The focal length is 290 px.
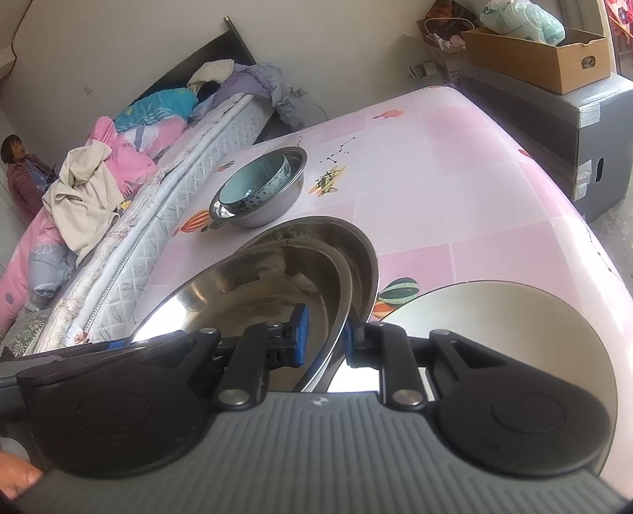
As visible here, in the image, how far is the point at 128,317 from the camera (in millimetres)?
640

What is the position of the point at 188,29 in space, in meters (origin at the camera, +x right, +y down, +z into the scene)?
(-0.900, -1.443, 1.477)

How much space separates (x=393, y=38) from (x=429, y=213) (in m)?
1.693

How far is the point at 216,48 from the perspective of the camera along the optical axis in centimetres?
154.6

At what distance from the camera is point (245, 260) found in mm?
214

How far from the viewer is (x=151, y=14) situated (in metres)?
1.365

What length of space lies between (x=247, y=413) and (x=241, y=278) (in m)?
0.169

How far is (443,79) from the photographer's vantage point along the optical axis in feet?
4.233

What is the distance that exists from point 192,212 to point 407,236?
17.88 inches

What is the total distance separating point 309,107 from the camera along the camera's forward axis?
184.5 cm

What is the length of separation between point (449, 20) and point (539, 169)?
1.422m

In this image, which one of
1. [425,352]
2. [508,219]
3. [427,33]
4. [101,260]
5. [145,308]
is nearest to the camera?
[425,352]

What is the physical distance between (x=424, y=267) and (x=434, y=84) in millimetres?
1430

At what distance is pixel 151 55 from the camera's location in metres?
1.598

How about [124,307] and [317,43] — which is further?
[317,43]

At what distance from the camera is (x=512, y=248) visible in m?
0.217

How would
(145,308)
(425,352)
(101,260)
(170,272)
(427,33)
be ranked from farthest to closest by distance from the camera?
(427,33) → (101,260) → (170,272) → (145,308) → (425,352)

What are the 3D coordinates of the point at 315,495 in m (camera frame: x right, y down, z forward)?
(-0.001, 0.037, 0.031)

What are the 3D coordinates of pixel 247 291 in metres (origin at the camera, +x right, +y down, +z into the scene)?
(-0.054, 0.036, 0.210)

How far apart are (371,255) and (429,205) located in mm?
116

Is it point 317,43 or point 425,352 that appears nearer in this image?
point 425,352

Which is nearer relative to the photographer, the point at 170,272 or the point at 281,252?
the point at 281,252

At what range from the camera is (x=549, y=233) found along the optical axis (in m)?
0.204
